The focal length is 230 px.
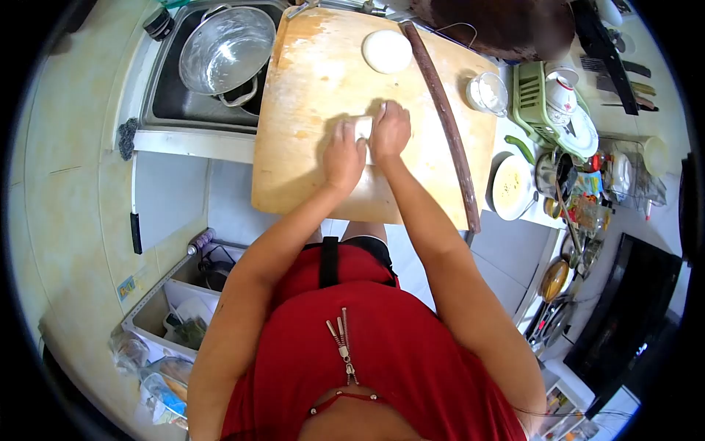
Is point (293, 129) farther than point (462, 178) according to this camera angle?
No

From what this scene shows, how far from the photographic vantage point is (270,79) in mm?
416

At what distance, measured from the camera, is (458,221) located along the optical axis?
58.0cm

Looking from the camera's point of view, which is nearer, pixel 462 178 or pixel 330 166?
pixel 330 166

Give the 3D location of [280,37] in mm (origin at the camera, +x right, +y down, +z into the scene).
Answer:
(-165, -390, 387)

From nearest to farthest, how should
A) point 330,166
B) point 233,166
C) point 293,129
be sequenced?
point 330,166 → point 293,129 → point 233,166

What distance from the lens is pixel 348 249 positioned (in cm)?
45.5

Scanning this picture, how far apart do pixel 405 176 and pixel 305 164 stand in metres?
0.219

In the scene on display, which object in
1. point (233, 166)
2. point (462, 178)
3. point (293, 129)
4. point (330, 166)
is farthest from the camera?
point (233, 166)

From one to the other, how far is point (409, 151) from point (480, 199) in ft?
0.859

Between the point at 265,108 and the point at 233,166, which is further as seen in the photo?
the point at 233,166

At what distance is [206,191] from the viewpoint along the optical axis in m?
1.111

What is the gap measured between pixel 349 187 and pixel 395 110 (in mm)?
176

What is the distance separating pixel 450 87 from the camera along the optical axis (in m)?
0.474

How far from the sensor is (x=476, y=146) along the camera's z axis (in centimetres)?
53.0

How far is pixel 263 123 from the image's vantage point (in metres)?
0.440

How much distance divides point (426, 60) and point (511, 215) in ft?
1.826

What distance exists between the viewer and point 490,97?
1.530ft

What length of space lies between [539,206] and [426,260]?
683 millimetres

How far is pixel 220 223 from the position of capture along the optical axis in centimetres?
121.1

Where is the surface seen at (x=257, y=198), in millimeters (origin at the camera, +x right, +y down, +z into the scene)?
(-220, -24, 484)

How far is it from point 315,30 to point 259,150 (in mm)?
311

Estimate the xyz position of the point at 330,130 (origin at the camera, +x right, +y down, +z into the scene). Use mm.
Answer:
(-50, -170, 470)
